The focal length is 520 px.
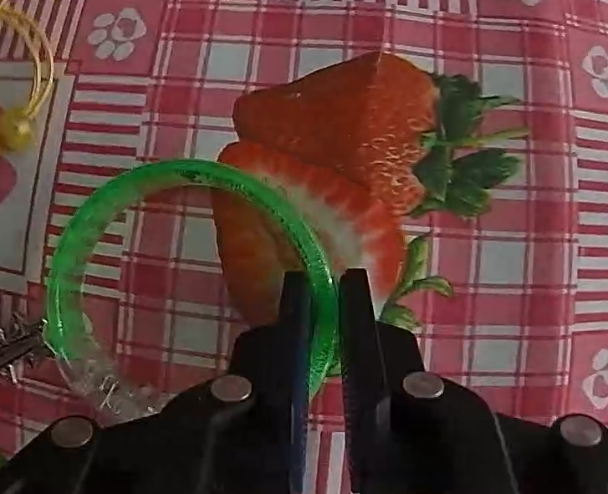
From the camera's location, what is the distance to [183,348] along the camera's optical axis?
13.3cm

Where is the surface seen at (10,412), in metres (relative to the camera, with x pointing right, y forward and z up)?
(-0.088, 0.132, -0.054)

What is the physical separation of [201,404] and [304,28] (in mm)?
108

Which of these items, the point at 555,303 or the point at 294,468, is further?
the point at 555,303

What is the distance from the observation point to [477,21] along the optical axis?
0.14 meters

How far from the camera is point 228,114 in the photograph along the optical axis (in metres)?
0.14

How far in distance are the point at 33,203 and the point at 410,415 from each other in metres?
0.12

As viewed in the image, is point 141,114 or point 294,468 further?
point 141,114

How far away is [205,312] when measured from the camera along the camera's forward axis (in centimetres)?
13.3

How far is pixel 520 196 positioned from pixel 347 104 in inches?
2.14

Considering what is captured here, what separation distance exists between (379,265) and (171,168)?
5.9 centimetres

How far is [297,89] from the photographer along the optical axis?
0.448ft

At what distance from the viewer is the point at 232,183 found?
0.13 metres

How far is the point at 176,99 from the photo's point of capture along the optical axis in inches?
5.43

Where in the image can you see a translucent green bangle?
[84,241]

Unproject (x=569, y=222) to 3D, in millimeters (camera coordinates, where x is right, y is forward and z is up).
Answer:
(74, 130, 5)

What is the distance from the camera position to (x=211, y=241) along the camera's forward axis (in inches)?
5.30
